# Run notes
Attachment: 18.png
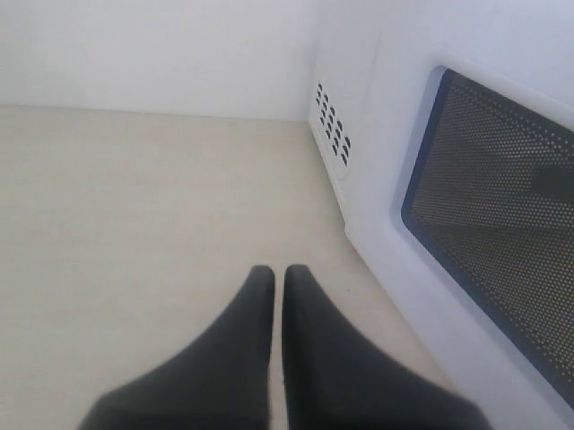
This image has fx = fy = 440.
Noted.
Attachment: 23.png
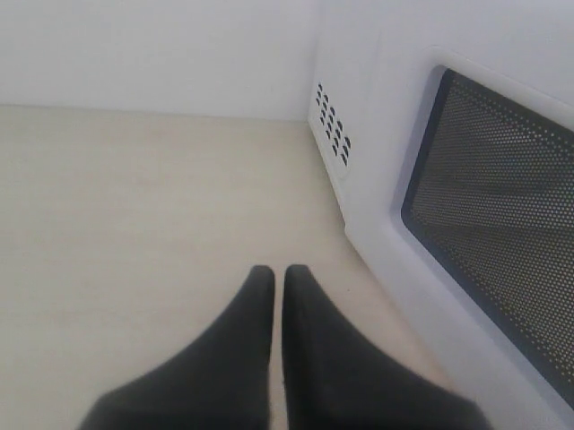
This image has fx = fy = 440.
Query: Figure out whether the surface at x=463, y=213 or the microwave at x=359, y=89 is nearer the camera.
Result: the surface at x=463, y=213
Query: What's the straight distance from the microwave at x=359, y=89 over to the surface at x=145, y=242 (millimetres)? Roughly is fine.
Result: 246 millimeters
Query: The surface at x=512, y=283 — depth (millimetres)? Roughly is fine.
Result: 250 millimeters
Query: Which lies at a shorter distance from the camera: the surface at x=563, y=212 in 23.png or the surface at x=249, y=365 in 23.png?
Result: the surface at x=249, y=365 in 23.png
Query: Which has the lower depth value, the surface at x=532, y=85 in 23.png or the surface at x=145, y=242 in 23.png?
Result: the surface at x=532, y=85 in 23.png
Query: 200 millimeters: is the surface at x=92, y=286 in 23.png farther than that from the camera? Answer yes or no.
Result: yes
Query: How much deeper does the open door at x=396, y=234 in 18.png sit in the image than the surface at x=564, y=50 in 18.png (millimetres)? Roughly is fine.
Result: 161 millimeters
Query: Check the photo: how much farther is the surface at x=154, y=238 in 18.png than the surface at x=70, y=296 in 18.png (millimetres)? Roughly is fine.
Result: 69 millimeters
